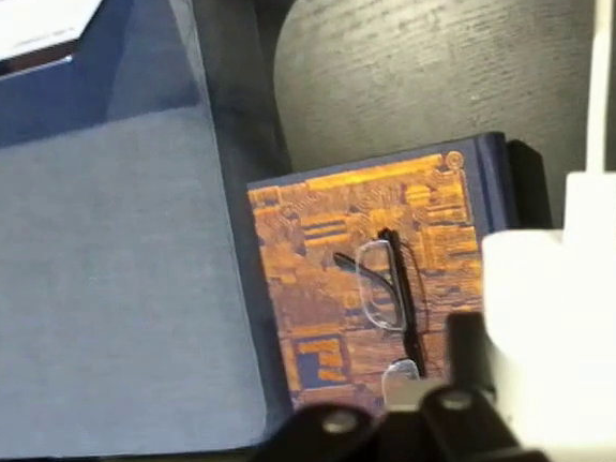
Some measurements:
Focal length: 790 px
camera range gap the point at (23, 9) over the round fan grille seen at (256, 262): no round fan grille visible
white charger pixel: (591, 341)
orange-patterned book position in the image: (366, 265)
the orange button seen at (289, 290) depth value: not in frame
